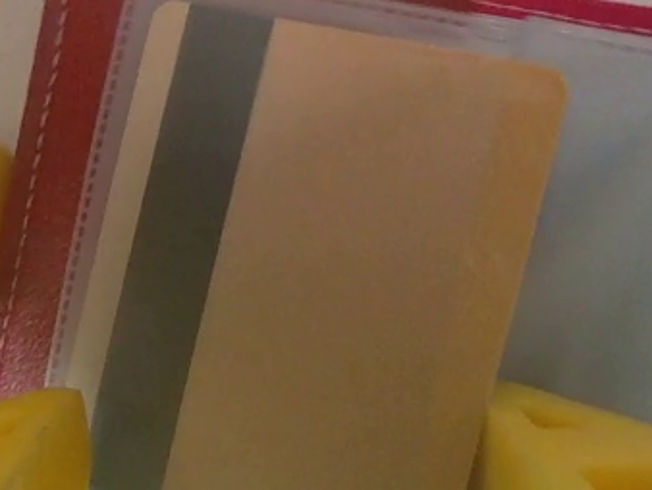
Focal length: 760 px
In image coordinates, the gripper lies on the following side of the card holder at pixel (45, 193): right.
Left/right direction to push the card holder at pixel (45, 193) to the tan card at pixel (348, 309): right.
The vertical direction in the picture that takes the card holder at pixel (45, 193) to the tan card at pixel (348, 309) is down.
